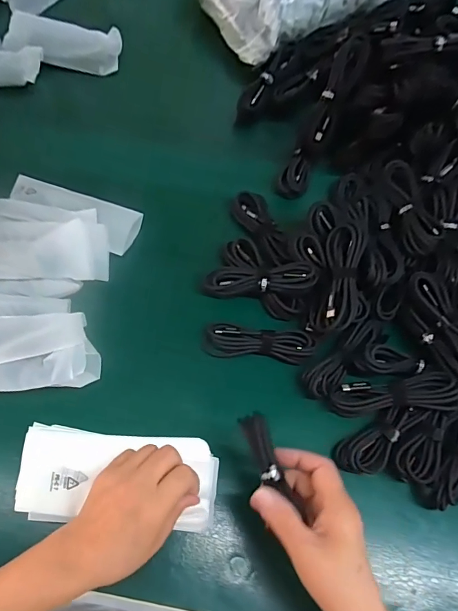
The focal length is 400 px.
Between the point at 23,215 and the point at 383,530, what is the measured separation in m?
0.498

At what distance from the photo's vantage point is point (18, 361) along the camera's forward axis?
1.236 ft

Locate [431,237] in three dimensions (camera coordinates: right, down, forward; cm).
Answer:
(19.6, -5.1, 49.1)

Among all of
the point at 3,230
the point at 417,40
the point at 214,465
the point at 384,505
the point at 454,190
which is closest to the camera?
the point at 214,465

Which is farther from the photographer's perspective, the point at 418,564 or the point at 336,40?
the point at 336,40

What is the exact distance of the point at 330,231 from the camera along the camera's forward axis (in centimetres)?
48.0

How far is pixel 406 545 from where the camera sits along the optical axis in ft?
1.219

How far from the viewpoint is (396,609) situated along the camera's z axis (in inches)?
13.49

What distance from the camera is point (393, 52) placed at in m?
0.577

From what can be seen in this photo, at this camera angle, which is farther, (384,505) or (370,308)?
(370,308)

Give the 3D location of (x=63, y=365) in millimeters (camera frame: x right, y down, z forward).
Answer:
(-168, 64, 380)

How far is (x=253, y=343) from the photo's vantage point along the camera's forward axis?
0.436m

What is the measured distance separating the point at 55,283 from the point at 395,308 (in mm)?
363

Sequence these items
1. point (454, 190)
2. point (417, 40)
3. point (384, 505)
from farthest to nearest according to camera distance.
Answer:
point (417, 40), point (454, 190), point (384, 505)

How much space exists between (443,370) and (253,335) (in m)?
0.186

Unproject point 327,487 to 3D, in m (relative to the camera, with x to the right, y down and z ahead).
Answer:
(0.076, 0.147, 0.307)

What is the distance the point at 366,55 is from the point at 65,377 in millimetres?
481

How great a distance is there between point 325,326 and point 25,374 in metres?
0.305

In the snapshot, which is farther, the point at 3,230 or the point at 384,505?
the point at 3,230

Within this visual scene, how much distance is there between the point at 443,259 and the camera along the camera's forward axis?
490mm

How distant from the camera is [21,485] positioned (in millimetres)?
306

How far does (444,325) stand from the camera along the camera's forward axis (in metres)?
0.453

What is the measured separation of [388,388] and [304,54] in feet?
1.425
